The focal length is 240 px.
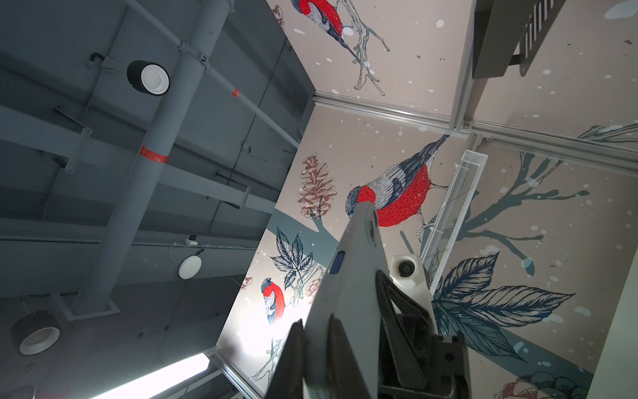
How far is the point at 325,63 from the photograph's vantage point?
768 millimetres

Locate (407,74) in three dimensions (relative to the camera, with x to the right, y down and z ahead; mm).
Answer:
(243, -320, 652)

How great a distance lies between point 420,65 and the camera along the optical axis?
0.602 meters

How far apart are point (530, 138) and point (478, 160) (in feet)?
0.546

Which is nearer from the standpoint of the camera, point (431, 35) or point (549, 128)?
point (431, 35)

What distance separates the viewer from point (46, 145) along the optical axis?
52.62 inches

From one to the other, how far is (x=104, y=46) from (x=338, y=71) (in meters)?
2.128

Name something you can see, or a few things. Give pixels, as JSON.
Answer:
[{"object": "pale phone case", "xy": [357, 281]}]

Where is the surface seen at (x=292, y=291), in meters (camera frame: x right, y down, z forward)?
(-0.099, 0.314, 0.873)

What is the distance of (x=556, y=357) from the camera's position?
0.570 metres

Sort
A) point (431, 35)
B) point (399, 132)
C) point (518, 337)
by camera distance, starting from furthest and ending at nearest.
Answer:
point (399, 132)
point (518, 337)
point (431, 35)

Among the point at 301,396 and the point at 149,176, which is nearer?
the point at 301,396

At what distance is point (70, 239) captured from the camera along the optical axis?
1638 millimetres

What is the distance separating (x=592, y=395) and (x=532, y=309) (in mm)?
162

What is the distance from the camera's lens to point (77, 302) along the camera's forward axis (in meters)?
1.535

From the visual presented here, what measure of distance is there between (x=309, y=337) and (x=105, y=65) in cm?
263.2

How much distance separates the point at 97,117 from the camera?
190.7 centimetres

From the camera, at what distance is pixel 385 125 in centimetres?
84.0
